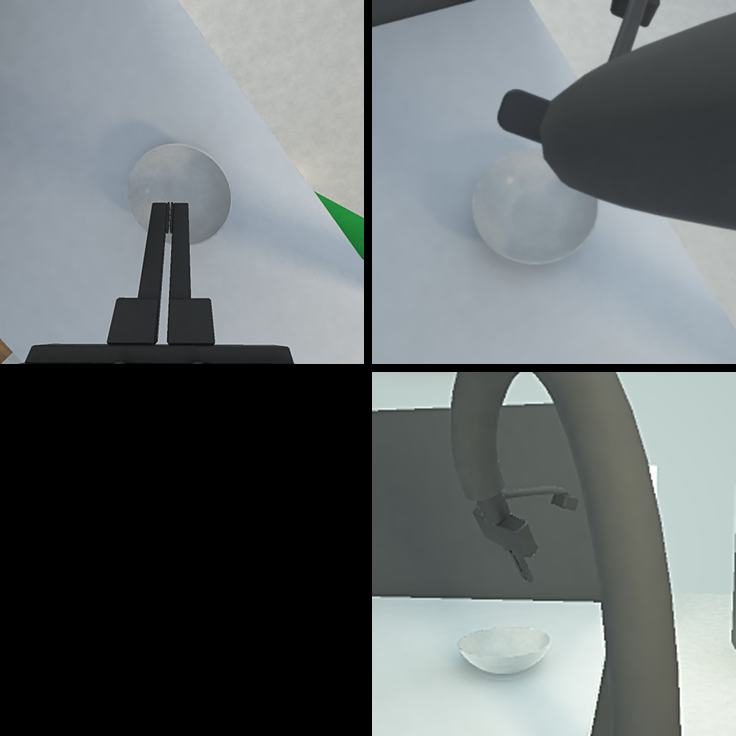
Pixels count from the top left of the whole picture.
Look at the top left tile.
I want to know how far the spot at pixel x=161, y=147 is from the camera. about 25.4 cm
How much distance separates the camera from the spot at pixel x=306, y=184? about 26.7 cm
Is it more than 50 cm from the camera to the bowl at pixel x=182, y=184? no
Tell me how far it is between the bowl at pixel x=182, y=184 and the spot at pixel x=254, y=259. about 20.4 cm
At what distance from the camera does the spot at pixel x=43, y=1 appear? about 28.8 cm
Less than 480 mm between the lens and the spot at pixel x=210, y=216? yes
